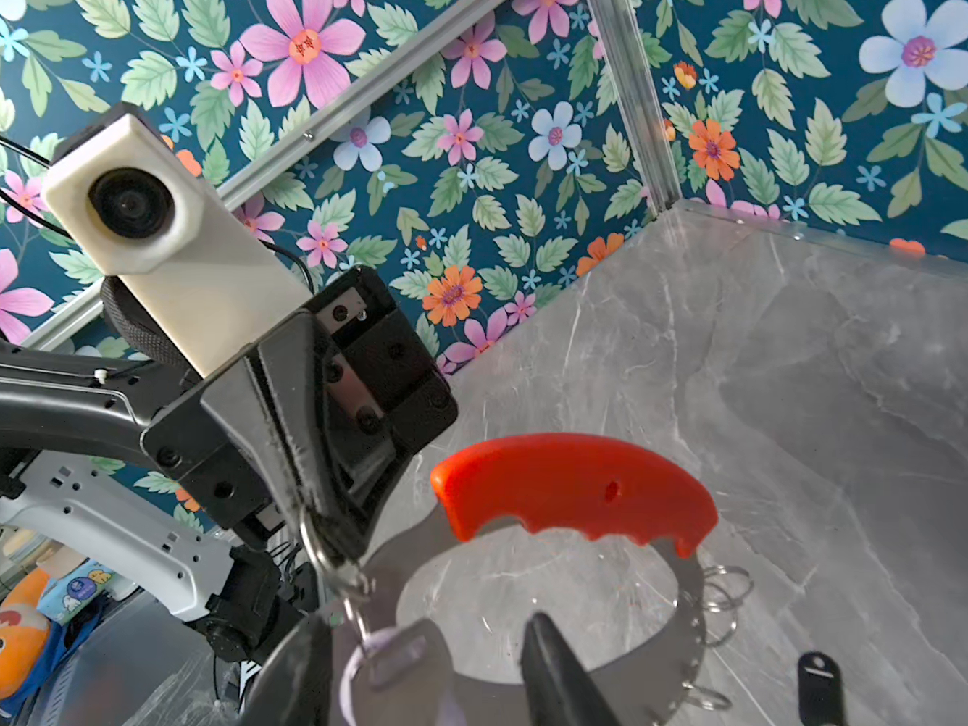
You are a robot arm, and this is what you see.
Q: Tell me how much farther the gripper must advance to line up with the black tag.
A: 13.2 cm.
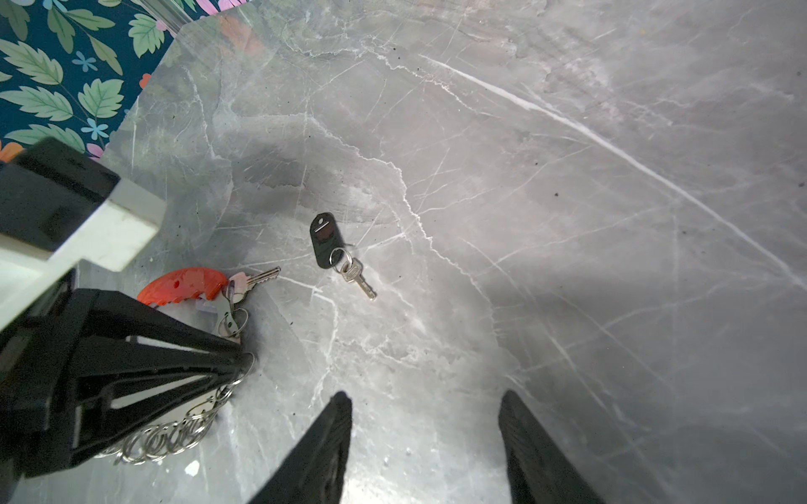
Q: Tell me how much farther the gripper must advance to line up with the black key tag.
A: 13.4 cm.
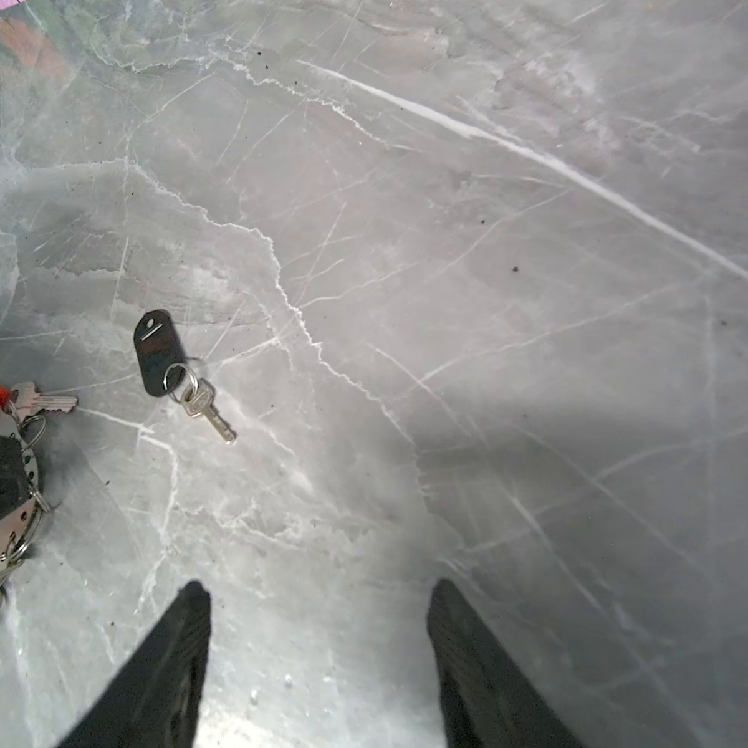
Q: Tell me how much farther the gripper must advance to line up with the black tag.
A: 13.1 cm.
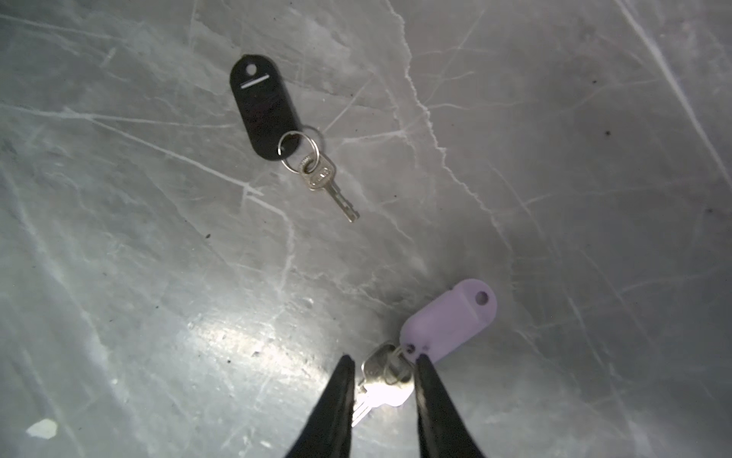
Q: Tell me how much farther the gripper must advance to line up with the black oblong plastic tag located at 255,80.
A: 7.3 cm.
